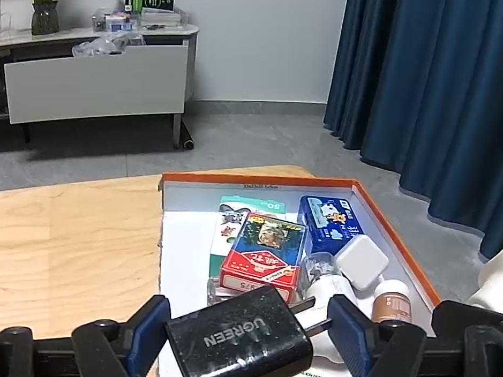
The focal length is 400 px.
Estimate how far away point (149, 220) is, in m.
0.45
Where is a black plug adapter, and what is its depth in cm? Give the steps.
Pixel: (246, 343)
Opposite edges: (180, 368), (299, 323)
Size in the image = √((299 − 180)² + (368 − 323)²) = 127 px
Physical size ≈ 4.2 cm
Distance = focal length × physical size / size in the image = 400 × 4.2 / 127 = 13.2 cm
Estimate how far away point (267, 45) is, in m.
1.76
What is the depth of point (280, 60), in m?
1.83
